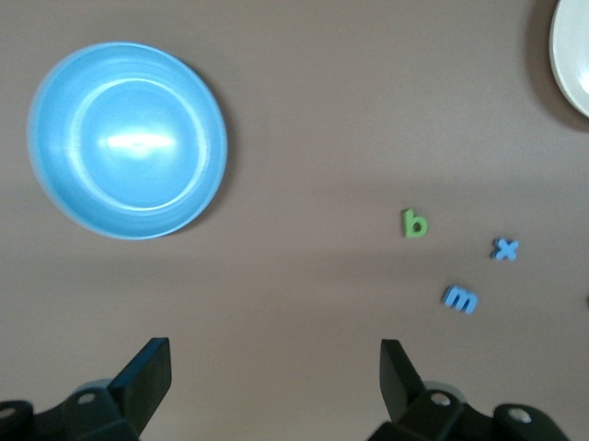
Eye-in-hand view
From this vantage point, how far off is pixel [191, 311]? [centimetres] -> Roughly 42 cm.
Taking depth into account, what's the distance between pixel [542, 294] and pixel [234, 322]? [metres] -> Roughly 0.38 m.
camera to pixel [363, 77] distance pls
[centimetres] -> Roughly 38 cm.
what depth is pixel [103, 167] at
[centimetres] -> Roughly 39 cm.
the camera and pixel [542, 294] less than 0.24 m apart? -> No.
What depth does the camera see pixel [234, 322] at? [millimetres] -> Roughly 428 mm.
